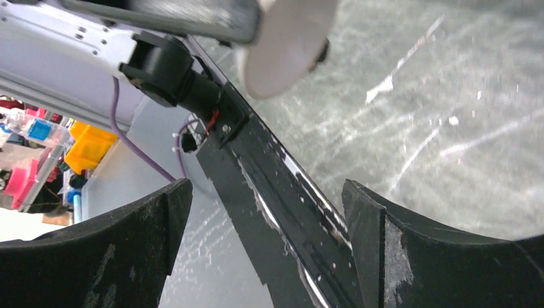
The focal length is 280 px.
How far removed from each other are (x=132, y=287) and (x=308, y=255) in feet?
0.723

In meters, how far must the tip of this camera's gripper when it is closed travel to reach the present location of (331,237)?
0.157

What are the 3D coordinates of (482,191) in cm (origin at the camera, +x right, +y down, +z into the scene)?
(16.0, 3.0, 21.5)

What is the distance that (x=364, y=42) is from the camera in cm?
33.6

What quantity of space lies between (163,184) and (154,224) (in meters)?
0.436

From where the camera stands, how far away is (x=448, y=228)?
0.083 meters

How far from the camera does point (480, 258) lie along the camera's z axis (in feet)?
0.157

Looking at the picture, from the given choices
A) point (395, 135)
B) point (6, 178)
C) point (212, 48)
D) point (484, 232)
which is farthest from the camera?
point (6, 178)

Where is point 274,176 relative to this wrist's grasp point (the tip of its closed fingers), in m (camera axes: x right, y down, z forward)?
(0.003, 0.012, 0.202)

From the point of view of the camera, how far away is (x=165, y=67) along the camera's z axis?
1.242 feet

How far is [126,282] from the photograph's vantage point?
0.087 meters

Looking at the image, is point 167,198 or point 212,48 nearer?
point 167,198

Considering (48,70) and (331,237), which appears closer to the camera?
(331,237)

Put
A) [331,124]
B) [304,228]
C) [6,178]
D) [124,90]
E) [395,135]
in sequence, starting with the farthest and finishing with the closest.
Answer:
1. [6,178]
2. [124,90]
3. [331,124]
4. [304,228]
5. [395,135]

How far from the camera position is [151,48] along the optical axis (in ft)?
1.231

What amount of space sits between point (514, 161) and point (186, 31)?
243 millimetres

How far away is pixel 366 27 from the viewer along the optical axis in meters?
0.340

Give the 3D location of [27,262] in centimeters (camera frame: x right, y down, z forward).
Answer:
(-4.8, 2.1, 5.3)

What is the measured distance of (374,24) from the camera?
33.4 cm

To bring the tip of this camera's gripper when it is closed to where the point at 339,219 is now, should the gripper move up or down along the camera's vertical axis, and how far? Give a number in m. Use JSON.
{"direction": "down", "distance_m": 0.048}

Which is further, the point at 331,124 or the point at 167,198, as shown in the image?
the point at 331,124

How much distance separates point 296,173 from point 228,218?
11.6 cm

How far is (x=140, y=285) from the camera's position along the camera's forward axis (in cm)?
9.6

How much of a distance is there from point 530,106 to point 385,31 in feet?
0.544

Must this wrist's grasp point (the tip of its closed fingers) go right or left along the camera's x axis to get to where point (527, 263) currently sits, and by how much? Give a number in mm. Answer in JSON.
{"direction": "right", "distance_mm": 45}

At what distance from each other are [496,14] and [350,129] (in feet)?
0.543

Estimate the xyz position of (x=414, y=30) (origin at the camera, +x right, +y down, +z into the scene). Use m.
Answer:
(0.149, -0.132, 0.298)
